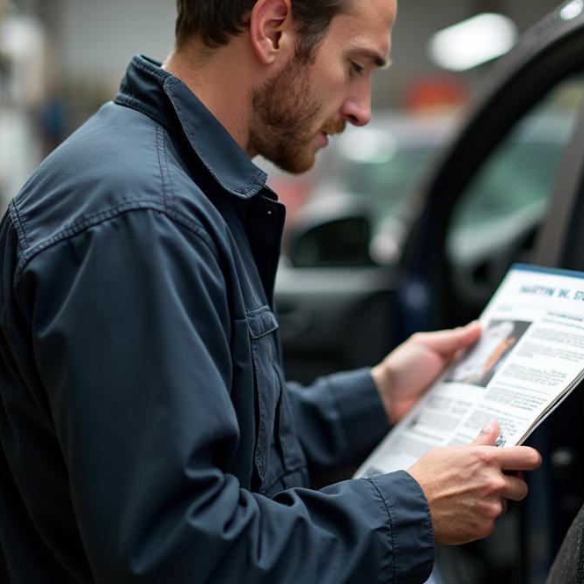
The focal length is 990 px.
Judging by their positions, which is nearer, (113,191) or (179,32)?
(113,191)

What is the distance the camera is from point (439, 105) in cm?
1033

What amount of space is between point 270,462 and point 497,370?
13.4 inches

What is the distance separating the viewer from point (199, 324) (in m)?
1.04

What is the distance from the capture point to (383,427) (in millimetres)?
1617

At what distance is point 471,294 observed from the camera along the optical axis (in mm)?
2686

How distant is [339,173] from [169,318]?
4.30 metres

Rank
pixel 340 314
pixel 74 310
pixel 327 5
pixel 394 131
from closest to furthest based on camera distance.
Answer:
1. pixel 74 310
2. pixel 327 5
3. pixel 340 314
4. pixel 394 131

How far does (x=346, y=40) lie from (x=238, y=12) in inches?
5.7

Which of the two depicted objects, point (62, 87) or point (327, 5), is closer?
point (327, 5)

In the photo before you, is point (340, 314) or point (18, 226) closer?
point (18, 226)

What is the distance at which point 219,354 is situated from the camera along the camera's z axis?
1073 mm

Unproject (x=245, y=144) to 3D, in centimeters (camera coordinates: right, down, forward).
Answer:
(-6, -19, 131)

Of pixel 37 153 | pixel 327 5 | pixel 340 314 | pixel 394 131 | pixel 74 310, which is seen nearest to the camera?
pixel 74 310

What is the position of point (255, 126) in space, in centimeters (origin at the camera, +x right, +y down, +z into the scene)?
(-5, -22, 128)

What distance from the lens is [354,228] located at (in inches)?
113

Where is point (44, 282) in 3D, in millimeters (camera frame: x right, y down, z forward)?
(-252, -10, 1028)

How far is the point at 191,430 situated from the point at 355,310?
1.77 m

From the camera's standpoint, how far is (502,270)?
261 cm

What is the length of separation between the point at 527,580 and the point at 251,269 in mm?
755

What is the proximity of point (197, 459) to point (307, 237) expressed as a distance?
1916mm

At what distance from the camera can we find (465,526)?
113cm

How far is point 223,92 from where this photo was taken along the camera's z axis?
1.26 metres
